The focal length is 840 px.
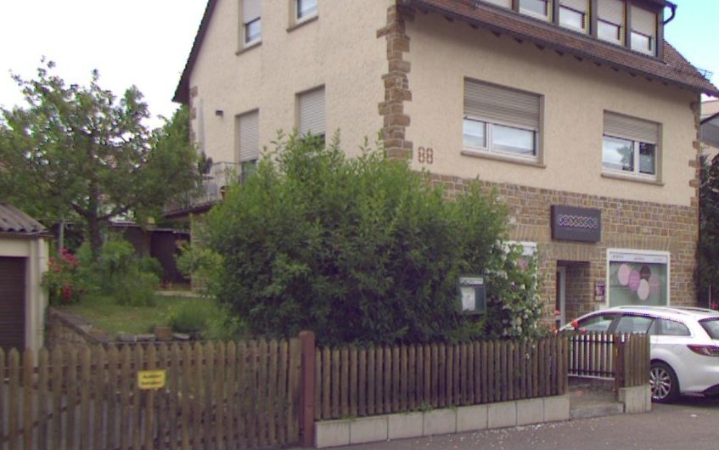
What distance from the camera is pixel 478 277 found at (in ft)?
32.9

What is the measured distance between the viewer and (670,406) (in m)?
12.1

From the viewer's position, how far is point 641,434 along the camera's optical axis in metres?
9.47

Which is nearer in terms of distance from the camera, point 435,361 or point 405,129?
point 435,361

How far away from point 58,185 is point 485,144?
882cm

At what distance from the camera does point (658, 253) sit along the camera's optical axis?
2037cm

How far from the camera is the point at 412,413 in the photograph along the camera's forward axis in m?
8.97

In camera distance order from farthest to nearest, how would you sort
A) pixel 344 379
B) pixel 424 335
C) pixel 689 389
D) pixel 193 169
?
pixel 193 169 > pixel 689 389 > pixel 424 335 > pixel 344 379

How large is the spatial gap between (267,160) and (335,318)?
1.76m

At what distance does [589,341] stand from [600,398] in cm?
192

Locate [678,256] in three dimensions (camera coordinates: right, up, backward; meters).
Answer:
(8.09, -0.76, -20.89)

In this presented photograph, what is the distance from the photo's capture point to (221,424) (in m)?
7.70

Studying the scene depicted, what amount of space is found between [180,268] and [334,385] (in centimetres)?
233

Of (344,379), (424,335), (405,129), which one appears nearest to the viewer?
(344,379)

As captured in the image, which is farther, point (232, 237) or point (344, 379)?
point (232, 237)

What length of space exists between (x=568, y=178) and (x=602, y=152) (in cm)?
138

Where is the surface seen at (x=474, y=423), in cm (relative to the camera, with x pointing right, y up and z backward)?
(133, -220, -949)

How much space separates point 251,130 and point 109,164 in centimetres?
329

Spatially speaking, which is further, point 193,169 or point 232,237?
point 193,169

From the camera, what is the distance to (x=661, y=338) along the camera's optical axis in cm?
1298

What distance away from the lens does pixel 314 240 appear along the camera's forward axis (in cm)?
880

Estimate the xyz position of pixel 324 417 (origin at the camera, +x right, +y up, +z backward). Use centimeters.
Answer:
(-35, -187, -843)

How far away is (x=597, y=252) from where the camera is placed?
18.9m
